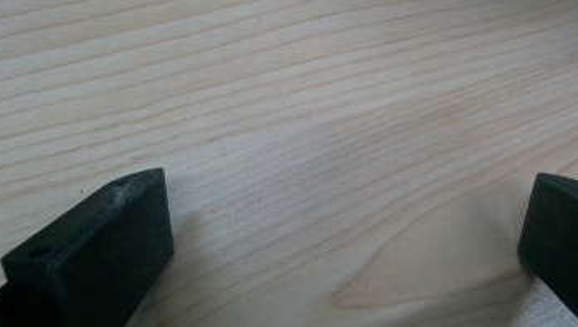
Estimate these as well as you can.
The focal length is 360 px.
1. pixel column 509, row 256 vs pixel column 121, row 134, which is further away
pixel column 121, row 134
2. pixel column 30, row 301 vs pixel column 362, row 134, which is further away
pixel column 362, row 134
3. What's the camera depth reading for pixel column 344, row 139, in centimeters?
11.0
